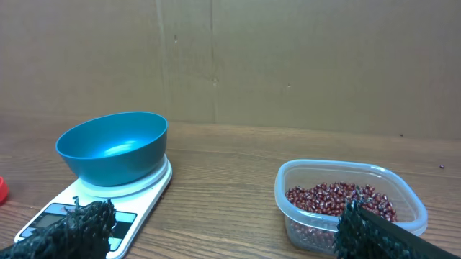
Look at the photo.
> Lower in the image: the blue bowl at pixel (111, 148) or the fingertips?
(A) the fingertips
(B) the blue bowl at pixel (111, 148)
(A) the fingertips
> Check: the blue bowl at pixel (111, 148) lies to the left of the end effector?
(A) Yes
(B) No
(A) Yes
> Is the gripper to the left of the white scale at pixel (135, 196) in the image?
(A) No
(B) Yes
(A) No
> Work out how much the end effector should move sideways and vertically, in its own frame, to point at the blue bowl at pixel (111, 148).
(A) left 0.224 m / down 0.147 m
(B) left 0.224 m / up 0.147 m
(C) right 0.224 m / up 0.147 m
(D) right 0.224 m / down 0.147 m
(A) left 0.224 m / down 0.147 m
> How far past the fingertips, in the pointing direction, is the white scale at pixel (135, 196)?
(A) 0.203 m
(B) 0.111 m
(A) 0.203 m
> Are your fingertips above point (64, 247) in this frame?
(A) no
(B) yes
(B) yes
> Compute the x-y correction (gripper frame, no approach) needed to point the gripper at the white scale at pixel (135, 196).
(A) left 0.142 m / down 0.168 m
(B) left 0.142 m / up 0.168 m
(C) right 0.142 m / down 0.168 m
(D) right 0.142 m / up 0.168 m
(A) left 0.142 m / down 0.168 m
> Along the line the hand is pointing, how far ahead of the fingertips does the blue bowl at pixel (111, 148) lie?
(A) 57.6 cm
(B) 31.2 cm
(B) 31.2 cm
